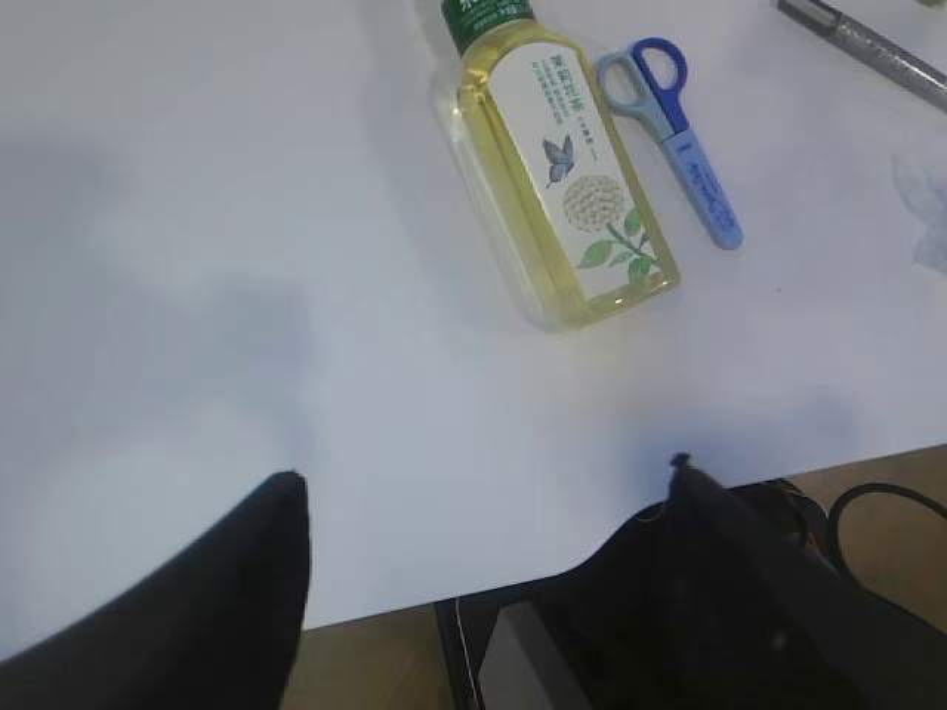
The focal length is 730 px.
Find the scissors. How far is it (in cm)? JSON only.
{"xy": [659, 110], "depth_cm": 39.4}
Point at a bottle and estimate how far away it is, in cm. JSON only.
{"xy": [577, 215], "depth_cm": 32.6}
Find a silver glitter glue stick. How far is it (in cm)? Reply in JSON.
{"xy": [833, 25], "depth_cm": 40.5}
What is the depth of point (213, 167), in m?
0.375
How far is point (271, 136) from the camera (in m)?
0.380
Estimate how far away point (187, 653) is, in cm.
7.3
